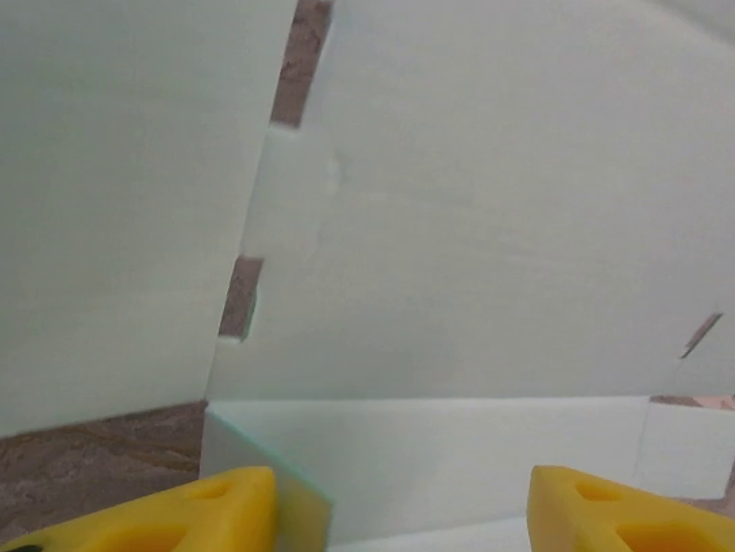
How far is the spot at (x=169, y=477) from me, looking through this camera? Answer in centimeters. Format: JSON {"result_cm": 20.6}
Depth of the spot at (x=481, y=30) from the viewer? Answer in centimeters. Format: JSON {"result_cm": 8.5}
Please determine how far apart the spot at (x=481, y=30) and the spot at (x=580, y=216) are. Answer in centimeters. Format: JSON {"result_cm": 5.1}
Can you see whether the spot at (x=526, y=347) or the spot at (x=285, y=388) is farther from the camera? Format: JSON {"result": "spot at (x=526, y=347)"}
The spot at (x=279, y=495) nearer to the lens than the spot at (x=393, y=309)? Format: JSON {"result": true}
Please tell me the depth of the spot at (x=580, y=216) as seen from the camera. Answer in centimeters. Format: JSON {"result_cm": 11.7}
